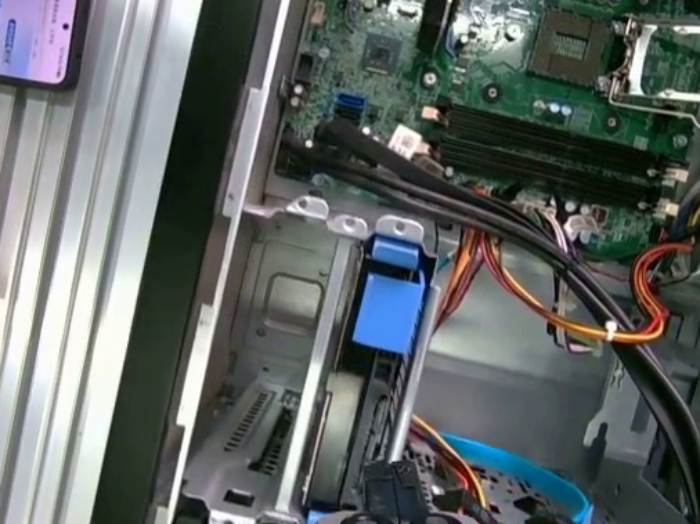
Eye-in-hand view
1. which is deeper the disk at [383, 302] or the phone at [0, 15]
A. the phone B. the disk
A
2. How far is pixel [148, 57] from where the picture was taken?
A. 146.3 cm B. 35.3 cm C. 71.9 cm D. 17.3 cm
B
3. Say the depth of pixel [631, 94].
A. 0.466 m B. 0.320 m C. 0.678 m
B
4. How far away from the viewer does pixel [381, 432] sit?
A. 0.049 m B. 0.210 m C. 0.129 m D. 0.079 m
B
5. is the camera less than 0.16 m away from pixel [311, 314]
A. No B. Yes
A
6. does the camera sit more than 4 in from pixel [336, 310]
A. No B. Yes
B
